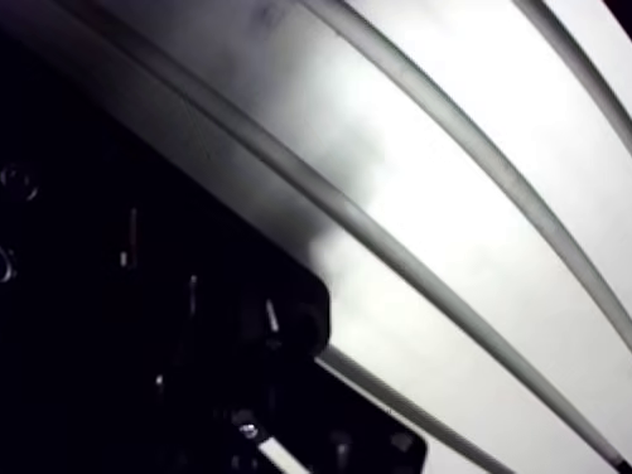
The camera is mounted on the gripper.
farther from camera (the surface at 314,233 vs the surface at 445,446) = the surface at 445,446
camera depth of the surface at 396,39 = 14.6 cm
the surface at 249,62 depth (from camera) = 14.9 cm
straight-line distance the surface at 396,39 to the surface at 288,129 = 4.7 cm
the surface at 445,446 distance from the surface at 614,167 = 15.4 cm
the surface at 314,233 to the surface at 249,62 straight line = 6.5 cm
